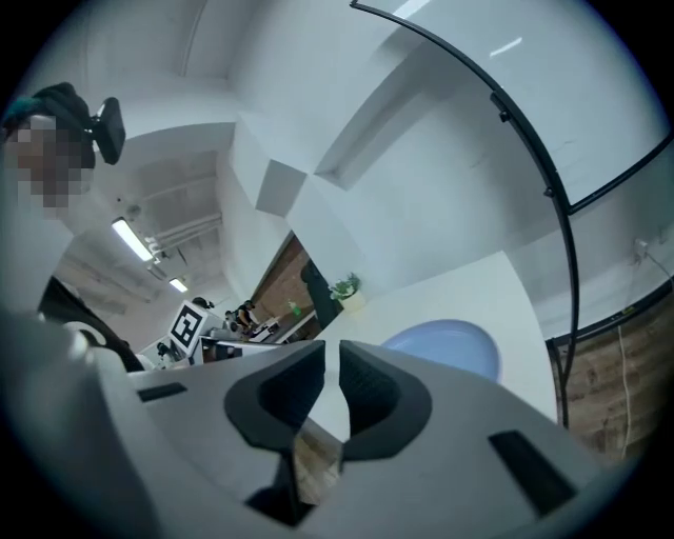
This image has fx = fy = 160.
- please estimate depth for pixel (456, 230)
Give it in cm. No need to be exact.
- 59cm
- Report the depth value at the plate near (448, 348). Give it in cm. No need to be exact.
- 25cm
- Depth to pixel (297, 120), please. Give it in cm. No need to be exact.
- 67cm
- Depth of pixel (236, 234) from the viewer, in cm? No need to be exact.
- 215cm
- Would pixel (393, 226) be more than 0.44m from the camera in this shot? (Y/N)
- Y
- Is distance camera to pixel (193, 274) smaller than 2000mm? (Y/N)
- N
